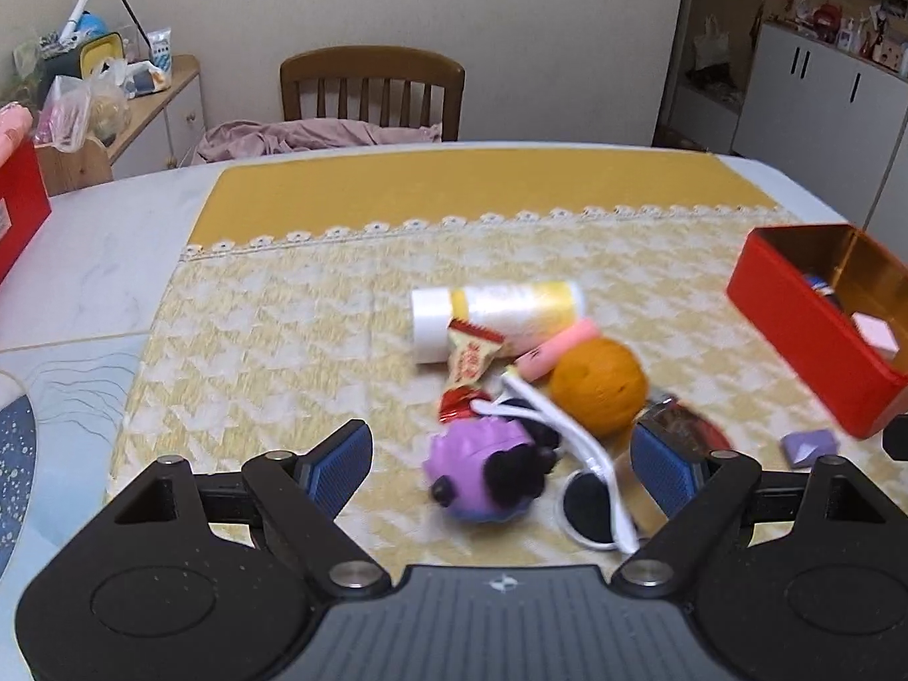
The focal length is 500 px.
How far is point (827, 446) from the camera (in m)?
0.26
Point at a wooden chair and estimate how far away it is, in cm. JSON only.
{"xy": [374, 64], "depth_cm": 101.4}
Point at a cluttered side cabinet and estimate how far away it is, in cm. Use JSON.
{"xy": [153, 131], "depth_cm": 65.6}
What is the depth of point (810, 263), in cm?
43.9
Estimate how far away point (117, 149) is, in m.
0.52
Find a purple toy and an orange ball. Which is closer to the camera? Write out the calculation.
Purple toy: pixel (487, 464), depth: about 20.2 cm
Orange ball: pixel (597, 385), depth: about 24.9 cm
Compare the depths: 20.2 < 24.9
Closer to the camera: purple toy
